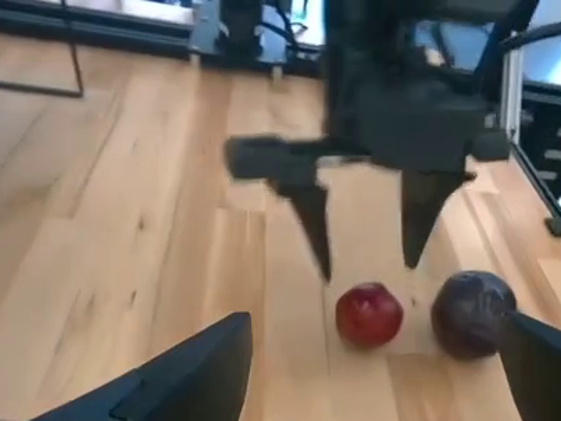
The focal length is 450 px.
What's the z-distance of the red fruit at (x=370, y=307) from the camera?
30.7 centimeters
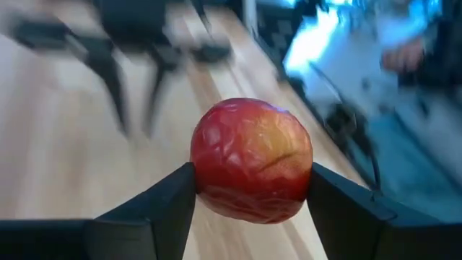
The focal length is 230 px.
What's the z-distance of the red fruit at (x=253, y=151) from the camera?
9.0 centimeters
